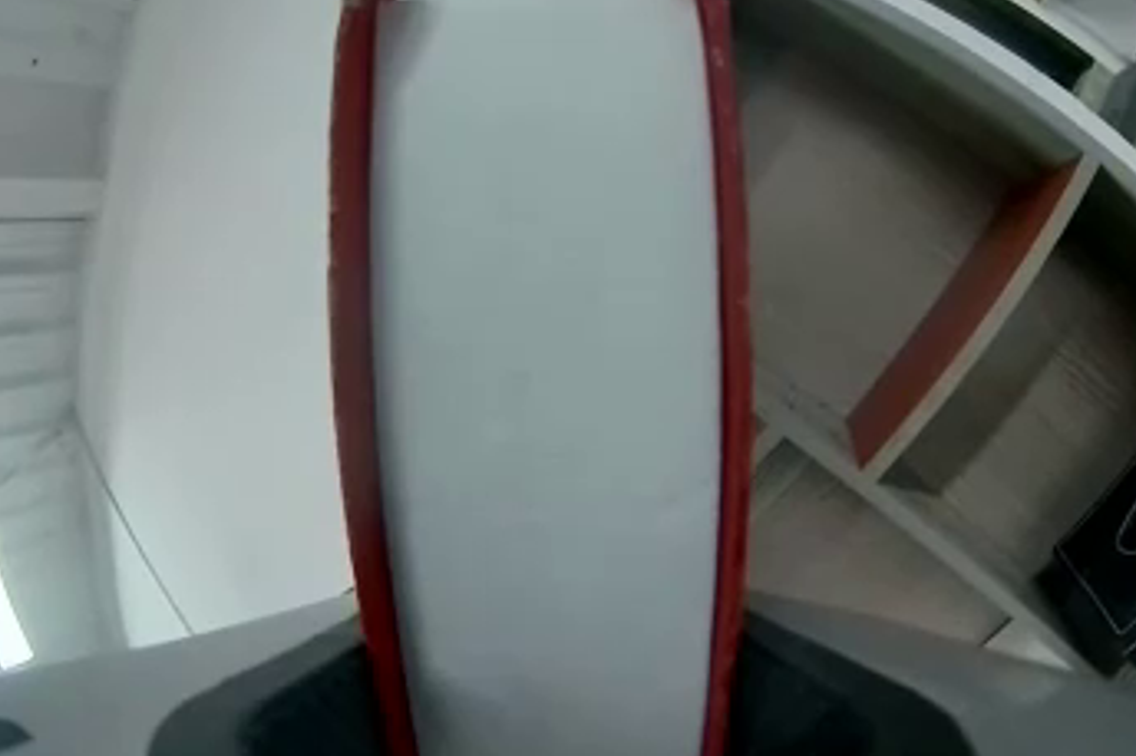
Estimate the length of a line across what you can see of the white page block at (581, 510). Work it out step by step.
True size ≈ 4.6 cm
Endpoints: (387, 516), (717, 507)
Size in the image = √((717 - 387)² + (516 - 507)²) = 330 px
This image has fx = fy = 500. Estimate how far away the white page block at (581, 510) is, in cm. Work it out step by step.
Distance from the camera = focal length · true size / size in the image = 500 · 4.6 / 330 = 7.0 cm
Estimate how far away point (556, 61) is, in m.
0.060
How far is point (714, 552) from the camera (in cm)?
6.6
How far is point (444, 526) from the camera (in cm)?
6.7
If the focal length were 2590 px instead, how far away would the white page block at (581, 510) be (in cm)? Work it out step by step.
Distance from the camera = focal length · true size / size in the image = 2590 · 4.6 / 330 = 36.1 cm
